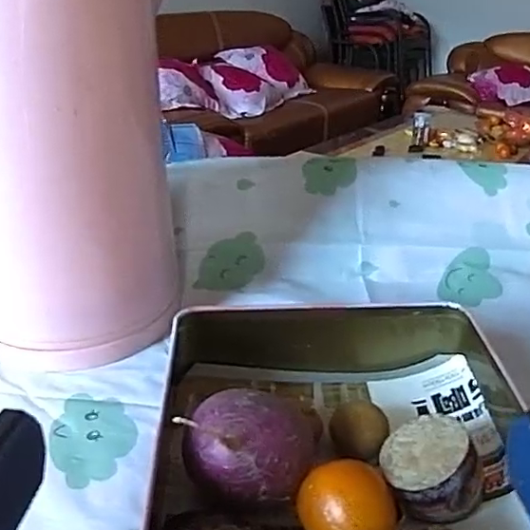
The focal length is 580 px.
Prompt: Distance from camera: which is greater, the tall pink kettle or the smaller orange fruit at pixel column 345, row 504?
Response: tall pink kettle

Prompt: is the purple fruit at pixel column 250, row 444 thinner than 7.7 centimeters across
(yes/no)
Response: yes

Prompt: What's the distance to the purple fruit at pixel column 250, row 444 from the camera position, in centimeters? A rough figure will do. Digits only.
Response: 20

